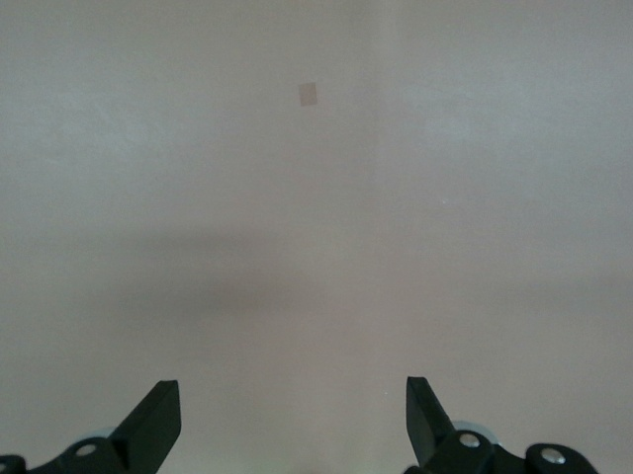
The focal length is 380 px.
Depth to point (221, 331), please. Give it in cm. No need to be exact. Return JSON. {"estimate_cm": 60}
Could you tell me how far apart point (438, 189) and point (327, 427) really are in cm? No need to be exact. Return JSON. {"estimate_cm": 42}
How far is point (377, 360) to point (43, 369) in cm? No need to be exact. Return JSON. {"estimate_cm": 55}
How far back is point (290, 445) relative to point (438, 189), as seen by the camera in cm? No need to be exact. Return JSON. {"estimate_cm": 9}
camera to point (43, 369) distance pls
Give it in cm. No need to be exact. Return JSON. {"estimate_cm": 63}
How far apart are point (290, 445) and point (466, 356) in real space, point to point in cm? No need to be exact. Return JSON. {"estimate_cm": 32}
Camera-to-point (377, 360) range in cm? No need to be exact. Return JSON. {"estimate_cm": 60}
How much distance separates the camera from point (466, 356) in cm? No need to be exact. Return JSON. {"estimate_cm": 59}
